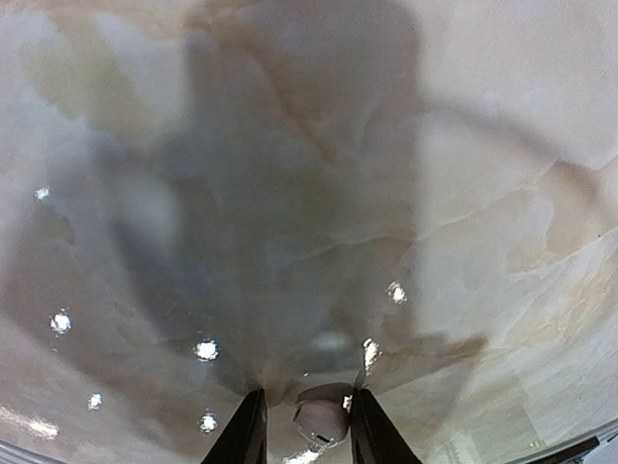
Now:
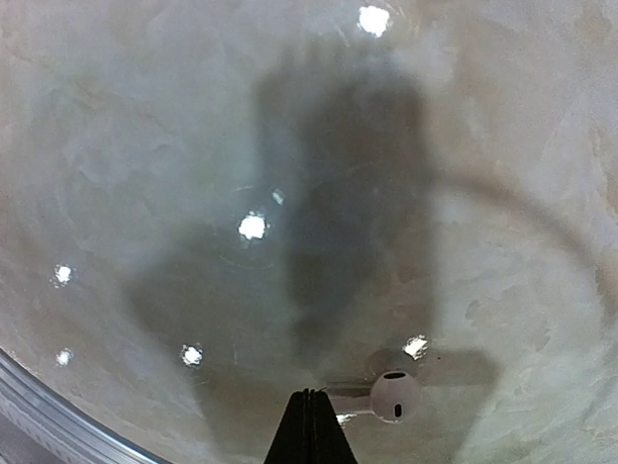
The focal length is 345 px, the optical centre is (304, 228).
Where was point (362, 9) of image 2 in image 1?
out of view
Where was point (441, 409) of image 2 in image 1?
[70, 347]
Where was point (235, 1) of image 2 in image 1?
out of view
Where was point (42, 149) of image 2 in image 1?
out of view
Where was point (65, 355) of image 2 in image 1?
out of view
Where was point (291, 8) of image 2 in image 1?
out of view
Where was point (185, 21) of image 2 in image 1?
out of view
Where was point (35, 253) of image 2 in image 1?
out of view
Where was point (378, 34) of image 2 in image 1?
out of view
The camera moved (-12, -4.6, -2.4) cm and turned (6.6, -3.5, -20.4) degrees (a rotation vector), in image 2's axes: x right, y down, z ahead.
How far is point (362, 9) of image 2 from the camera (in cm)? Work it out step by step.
Same point in image 1: out of view, so can't triangulate
Depth ≈ 6.1 cm
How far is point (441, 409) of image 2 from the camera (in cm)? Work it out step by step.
Same point in image 1: (70, 347)
Lens distortion: too large to triangulate
Depth ≈ 10.4 cm
